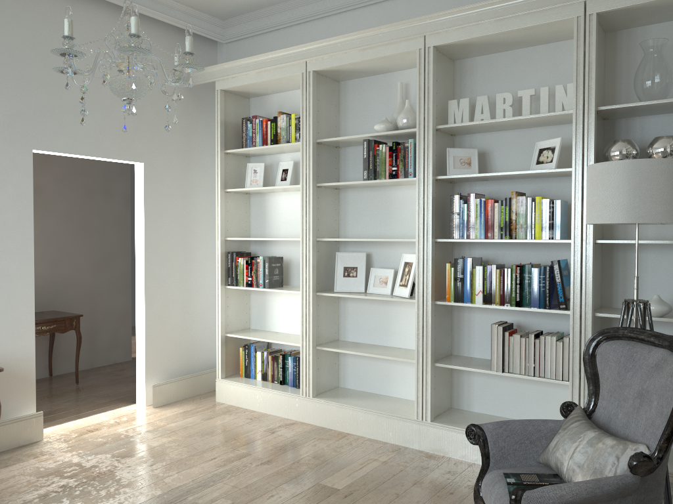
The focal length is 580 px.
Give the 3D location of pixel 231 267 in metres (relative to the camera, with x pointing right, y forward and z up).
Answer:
(-0.89, 4.93, -0.13)

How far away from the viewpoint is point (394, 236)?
4.35 metres

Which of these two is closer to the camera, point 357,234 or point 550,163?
point 550,163

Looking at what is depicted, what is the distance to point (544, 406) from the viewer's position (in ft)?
12.3

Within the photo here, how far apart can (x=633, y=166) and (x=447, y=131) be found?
1.59 m

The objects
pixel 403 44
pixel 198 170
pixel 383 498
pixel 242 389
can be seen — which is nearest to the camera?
pixel 383 498

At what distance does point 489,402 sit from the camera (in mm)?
3955

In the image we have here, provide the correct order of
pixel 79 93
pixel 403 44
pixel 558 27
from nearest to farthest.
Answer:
pixel 558 27, pixel 403 44, pixel 79 93

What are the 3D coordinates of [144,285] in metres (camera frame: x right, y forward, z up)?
(-1.58, 4.78, -0.28)

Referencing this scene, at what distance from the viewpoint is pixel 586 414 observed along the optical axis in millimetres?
2533

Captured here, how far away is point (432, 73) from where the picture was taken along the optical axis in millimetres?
3730

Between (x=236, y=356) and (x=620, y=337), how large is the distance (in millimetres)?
3360

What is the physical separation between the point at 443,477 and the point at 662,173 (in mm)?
2050

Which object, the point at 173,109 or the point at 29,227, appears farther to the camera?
the point at 173,109

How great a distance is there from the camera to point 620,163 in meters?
2.48

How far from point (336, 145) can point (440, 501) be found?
2.63m

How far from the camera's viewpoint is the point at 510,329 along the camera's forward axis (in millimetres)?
3652

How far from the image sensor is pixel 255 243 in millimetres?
5169

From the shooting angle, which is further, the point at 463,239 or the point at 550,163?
the point at 463,239

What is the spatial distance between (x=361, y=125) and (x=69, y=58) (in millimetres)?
2574

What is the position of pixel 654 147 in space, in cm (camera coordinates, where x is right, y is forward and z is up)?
(167, 305, 55)

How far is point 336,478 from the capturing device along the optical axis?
134 inches

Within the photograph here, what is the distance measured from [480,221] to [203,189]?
269 cm
